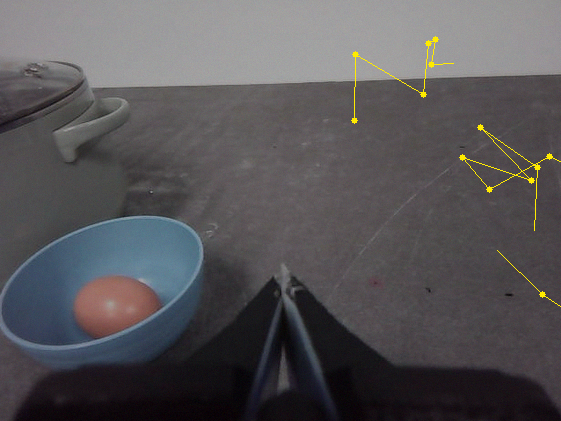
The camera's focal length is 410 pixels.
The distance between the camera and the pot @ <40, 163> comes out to twenty-nine centimetres.
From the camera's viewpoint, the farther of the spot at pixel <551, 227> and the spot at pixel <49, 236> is the spot at pixel <551, 227>.
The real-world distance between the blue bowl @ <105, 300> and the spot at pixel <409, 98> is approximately fifty-five centimetres.
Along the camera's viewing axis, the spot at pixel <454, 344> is twenty-six centimetres out.
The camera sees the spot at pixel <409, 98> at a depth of sixty-four centimetres.
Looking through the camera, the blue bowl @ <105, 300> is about twenty-six centimetres away.
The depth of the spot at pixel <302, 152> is fifty-one centimetres.
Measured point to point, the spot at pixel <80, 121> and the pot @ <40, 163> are five centimetres apart.
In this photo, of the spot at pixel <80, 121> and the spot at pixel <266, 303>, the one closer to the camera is the spot at pixel <266, 303>.
